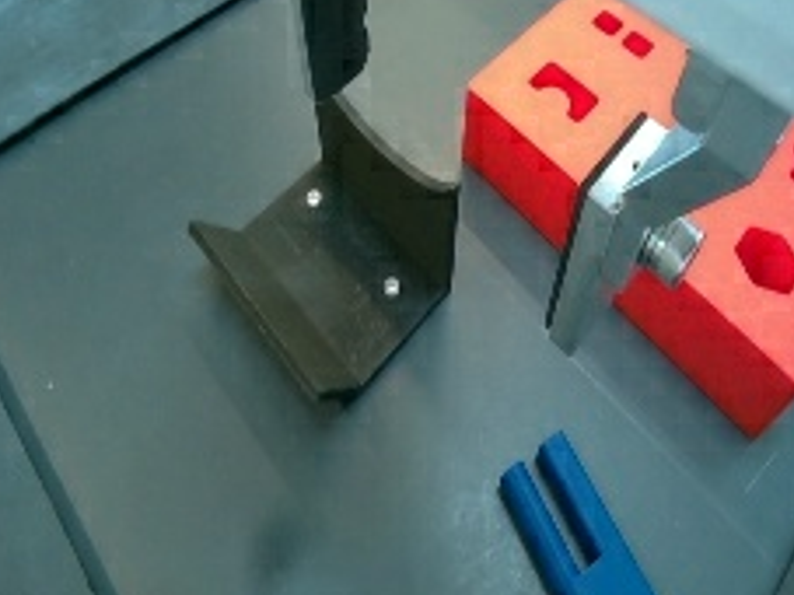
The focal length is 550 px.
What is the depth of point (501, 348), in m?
0.330
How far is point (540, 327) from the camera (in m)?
0.336
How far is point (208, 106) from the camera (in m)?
0.417
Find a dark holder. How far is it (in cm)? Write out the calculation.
Location: (348, 264)
Edge pixels: (289, 189), (416, 324)
Size in the image = √((416 − 289)² + (324 − 189)²) = 185 px
Actual size ≈ 11.6 cm
Depth = focal length × actual size ÷ size in the image = 550 × 11.6 ÷ 185 = 34.5 cm
